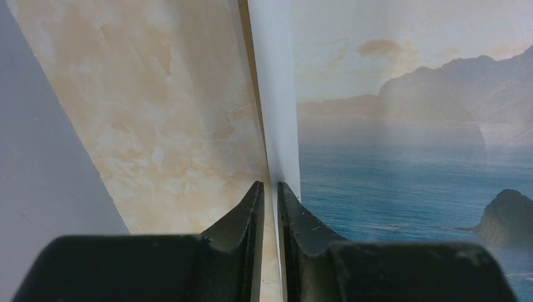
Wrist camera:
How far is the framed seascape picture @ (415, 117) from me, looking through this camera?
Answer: 11.7 cm
